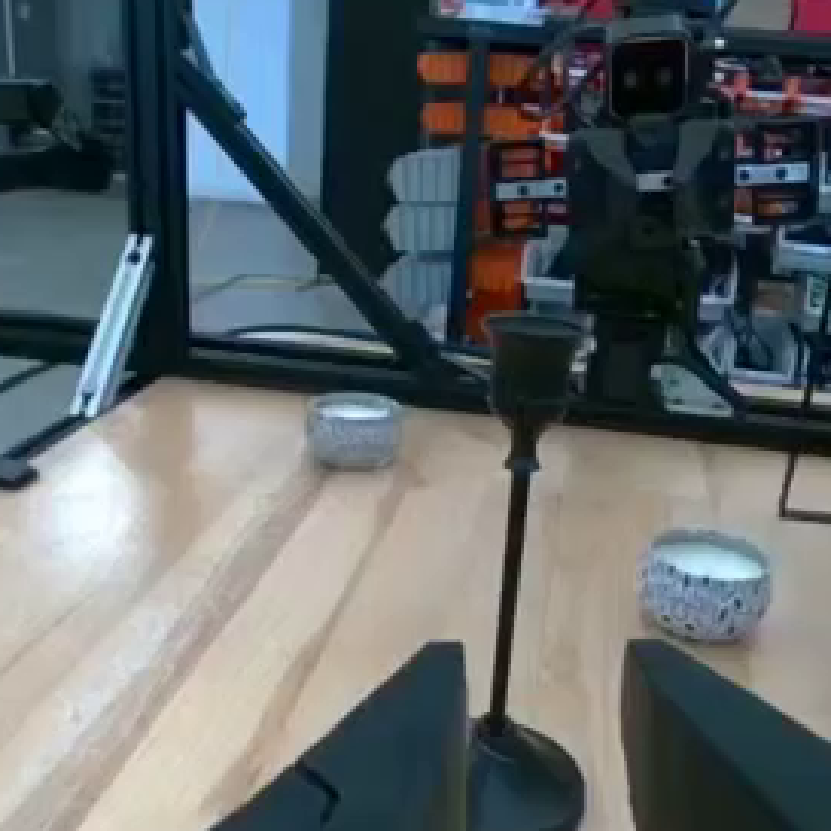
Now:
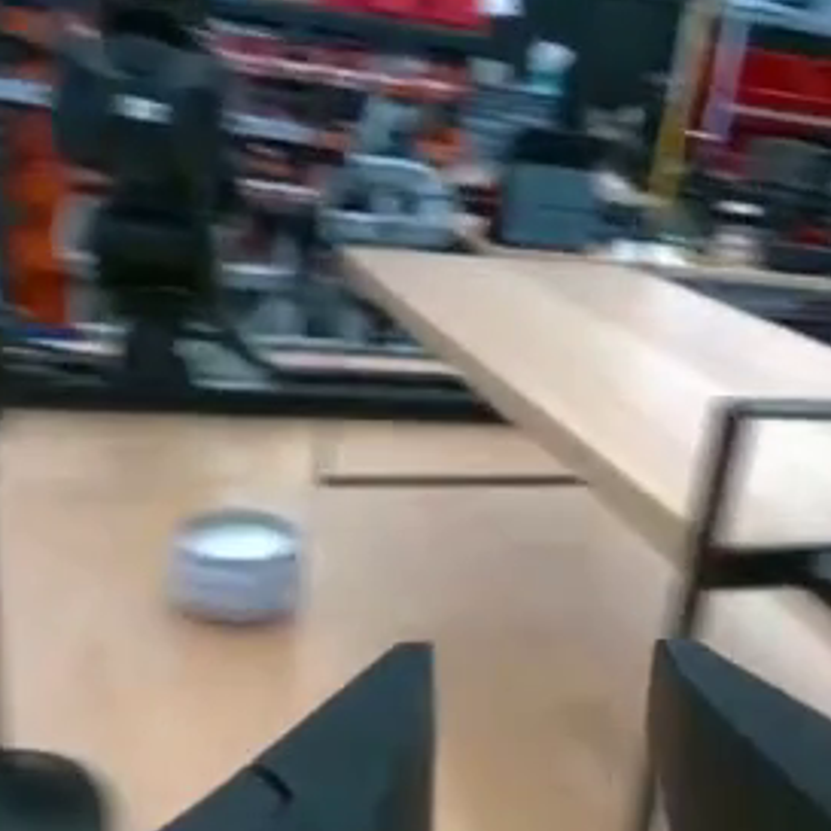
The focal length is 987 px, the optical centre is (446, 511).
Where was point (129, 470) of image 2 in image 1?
[594, 483]
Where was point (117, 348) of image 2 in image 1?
[584, 367]
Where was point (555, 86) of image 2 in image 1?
out of view
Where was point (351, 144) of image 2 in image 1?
[812, 173]
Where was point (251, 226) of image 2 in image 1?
[708, 258]
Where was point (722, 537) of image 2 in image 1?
out of view
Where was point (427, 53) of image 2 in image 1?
out of view
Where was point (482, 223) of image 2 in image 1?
out of view
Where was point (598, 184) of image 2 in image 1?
out of view
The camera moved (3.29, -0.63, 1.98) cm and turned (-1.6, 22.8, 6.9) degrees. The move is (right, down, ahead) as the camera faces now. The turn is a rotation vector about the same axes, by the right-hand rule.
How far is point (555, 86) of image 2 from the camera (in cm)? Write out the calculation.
In image 1: out of view, so can't triangulate
Depth ≈ 444.2 cm
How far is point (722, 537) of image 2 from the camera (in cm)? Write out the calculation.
In image 1: out of view, so can't triangulate
Depth ≈ 22.6 cm
